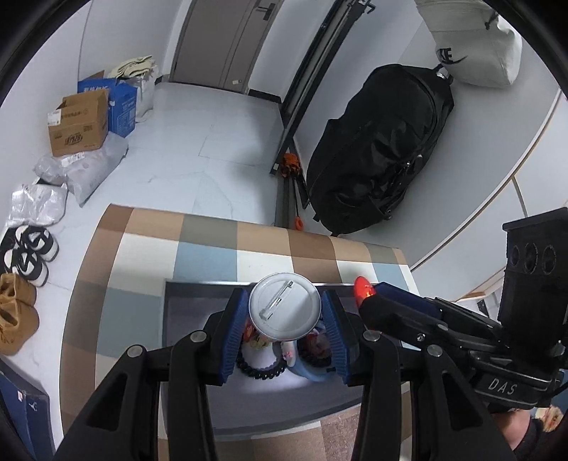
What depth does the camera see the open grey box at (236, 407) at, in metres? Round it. Around 0.13m
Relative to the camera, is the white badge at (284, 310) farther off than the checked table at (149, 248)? No
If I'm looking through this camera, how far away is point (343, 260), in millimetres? Around 282mm
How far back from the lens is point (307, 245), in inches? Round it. Around 11in
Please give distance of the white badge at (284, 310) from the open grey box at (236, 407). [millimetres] Around 99mm
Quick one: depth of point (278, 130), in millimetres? Around 1529mm
